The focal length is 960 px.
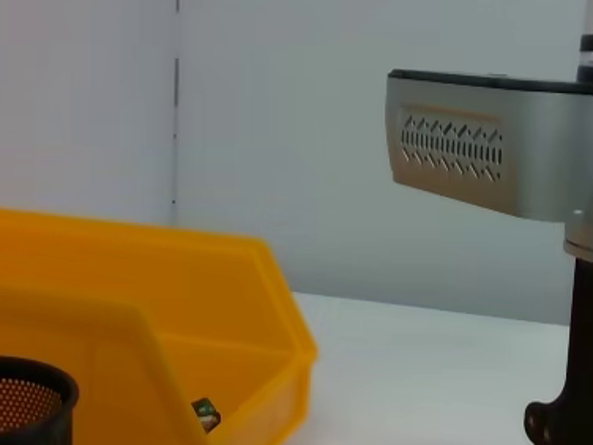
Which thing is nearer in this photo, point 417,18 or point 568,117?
point 568,117

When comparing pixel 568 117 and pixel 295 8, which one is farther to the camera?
pixel 295 8

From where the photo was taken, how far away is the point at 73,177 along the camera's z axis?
73.7 cm

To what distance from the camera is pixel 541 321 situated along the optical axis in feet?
2.838

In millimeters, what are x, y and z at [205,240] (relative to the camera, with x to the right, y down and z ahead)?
(-50, 10, 529)

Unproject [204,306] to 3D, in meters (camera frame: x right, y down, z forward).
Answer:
(-0.051, 0.047, 0.533)

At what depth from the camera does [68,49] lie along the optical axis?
0.710 metres

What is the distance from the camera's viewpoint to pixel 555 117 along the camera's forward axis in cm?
31.3

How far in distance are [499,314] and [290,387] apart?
41.9 centimetres

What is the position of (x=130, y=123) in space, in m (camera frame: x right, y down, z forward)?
(-0.142, -0.084, 0.825)

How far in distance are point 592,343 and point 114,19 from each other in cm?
54.1

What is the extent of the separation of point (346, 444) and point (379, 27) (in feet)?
1.405

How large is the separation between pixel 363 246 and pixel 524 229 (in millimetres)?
148

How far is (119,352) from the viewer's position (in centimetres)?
40.9

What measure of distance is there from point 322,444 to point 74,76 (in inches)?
13.46

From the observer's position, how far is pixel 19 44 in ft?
2.125

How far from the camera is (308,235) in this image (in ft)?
2.974

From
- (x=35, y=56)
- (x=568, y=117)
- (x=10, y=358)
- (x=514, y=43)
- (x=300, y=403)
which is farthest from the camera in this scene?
(x=514, y=43)

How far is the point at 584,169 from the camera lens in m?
0.319

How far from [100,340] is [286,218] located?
506 millimetres

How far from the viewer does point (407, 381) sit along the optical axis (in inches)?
26.05

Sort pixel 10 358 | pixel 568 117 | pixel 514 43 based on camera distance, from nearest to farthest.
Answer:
pixel 568 117 < pixel 10 358 < pixel 514 43

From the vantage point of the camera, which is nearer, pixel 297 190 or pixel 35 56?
pixel 35 56
